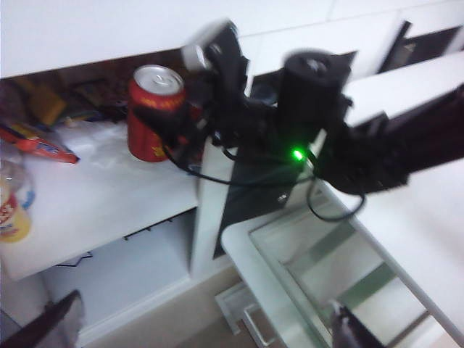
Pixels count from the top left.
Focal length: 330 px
Check whether the can at pixel (156, 88) sits less than 7.7 inches away from the jaw tips. Reply YES or NO. -> NO
